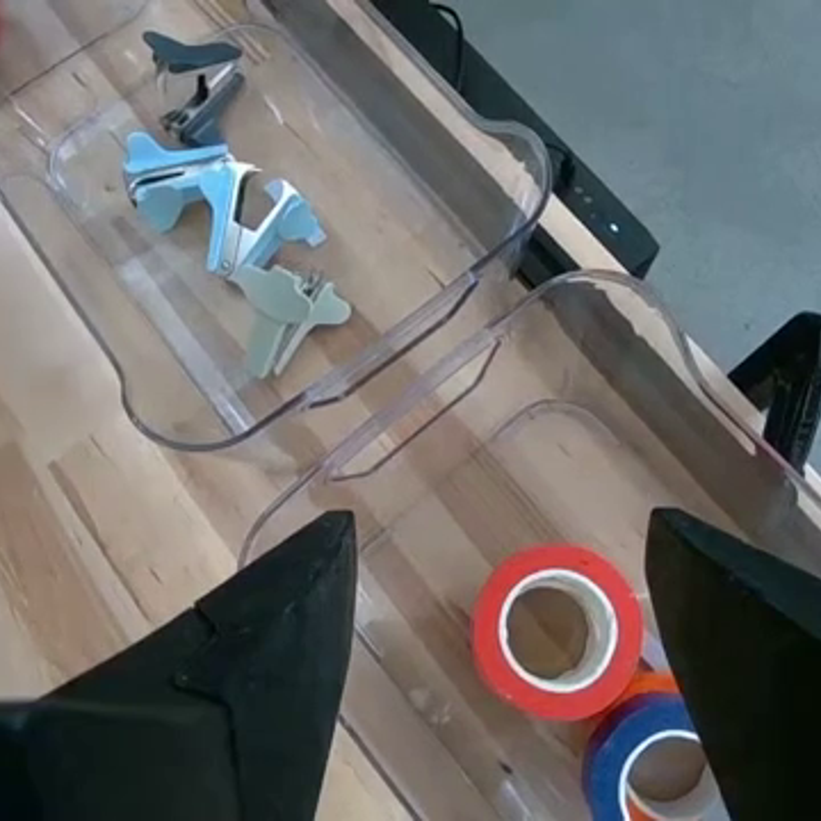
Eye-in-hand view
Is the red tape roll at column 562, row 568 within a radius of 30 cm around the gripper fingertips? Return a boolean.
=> true
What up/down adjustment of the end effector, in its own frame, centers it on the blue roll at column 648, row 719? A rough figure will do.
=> down 5 in
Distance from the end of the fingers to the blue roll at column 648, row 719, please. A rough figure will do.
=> roughly 7 in
